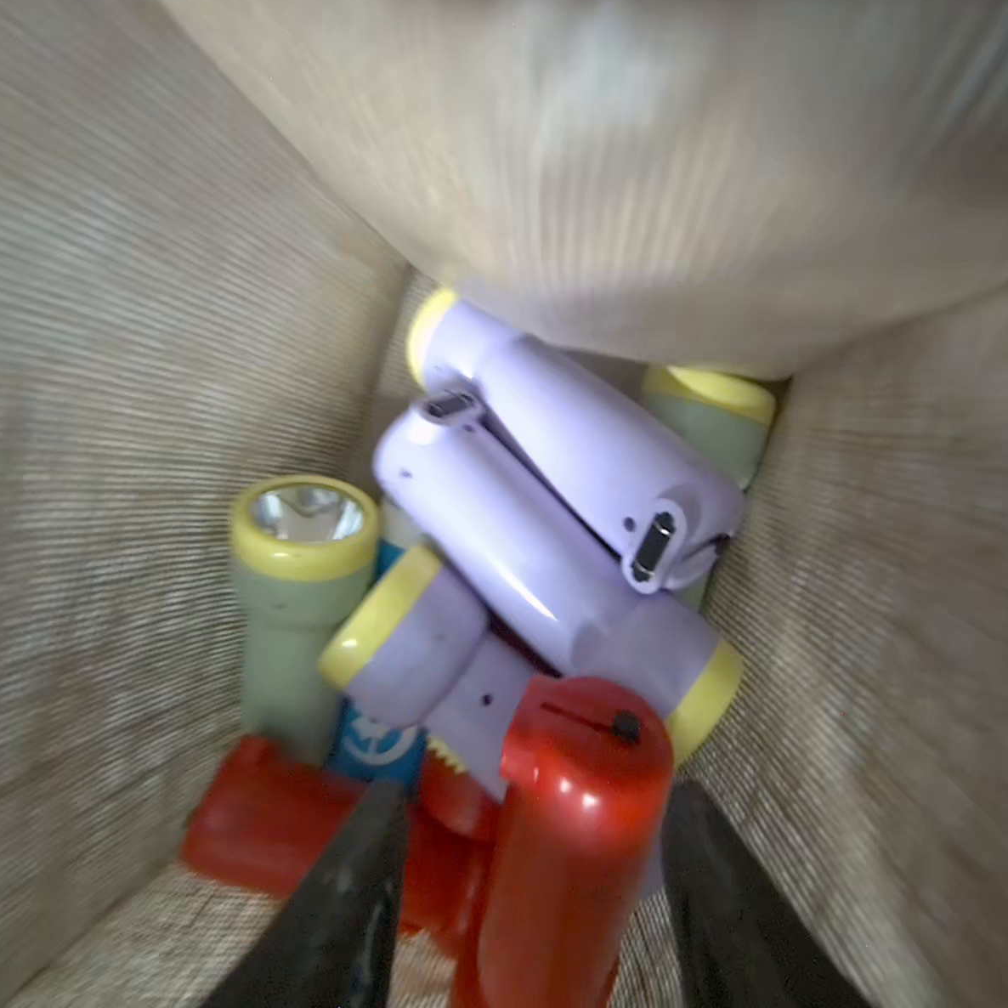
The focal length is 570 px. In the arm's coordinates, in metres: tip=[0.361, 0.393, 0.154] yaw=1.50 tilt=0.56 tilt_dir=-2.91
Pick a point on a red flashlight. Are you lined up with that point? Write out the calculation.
Red flashlight: at (581, 835)
Spot straight below the gripper: (566, 767)
Gap right in the image ≈ 0.003 m
Gap up in the image ≈ -0.013 m
Image right, in the arm's axes = (cos(yaw), sin(yaw)) = (cos(1.50), sin(1.50)) = (0.071, 0.997)
Image up, in the arm's axes = (-sin(yaw), cos(yaw)) = (-0.997, 0.071)
Move = gap right * image right + gap up * image up = 0.003 * (0.071, 0.997) + (-0.013) * (-0.997, 0.071) = (0.013, 0.002) m
Target = tip + move = (0.361, 0.393) + (0.013, 0.002) = (0.374, 0.395) m
Length of the move = sqrt(0.013^2 + 0.002^2) = 0.013 m
Lined up (within 0.02 m)? 0.013 < 0.02, so yes
